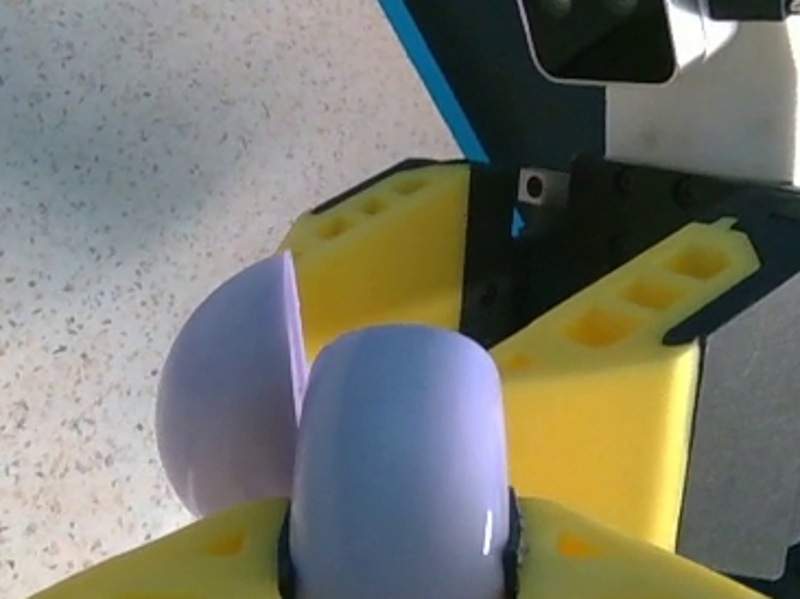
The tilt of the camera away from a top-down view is 61 deg.
